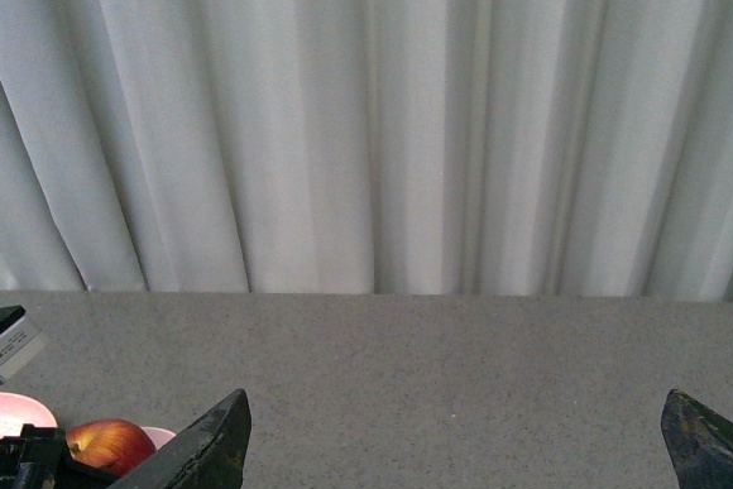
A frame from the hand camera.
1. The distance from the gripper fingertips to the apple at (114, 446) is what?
Approximately 33.3 centimeters.
